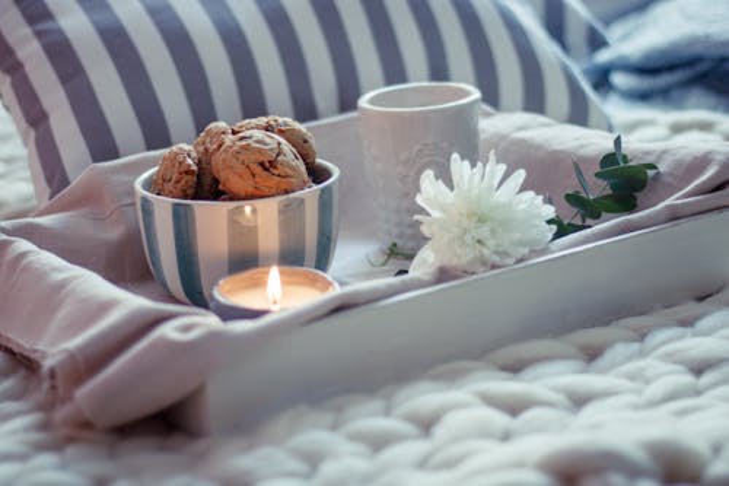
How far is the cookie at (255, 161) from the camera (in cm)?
97.5
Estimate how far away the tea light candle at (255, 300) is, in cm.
93.4
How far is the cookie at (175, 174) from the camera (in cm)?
98.6
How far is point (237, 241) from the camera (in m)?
0.983
